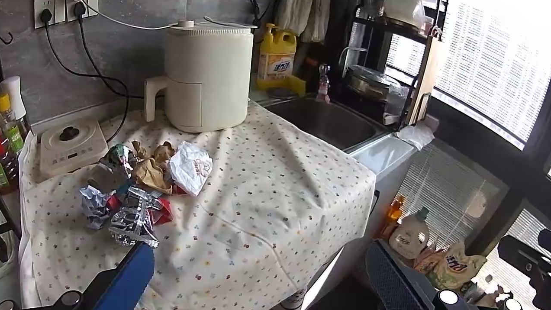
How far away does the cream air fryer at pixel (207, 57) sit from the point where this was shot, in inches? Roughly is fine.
Looks like 21 inches.

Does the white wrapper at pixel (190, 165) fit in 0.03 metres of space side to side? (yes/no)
No

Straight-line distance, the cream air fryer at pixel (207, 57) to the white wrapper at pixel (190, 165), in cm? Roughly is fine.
I get 24 centimetres.

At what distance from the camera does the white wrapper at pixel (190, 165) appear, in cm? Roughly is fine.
Its depth is about 47 centimetres.

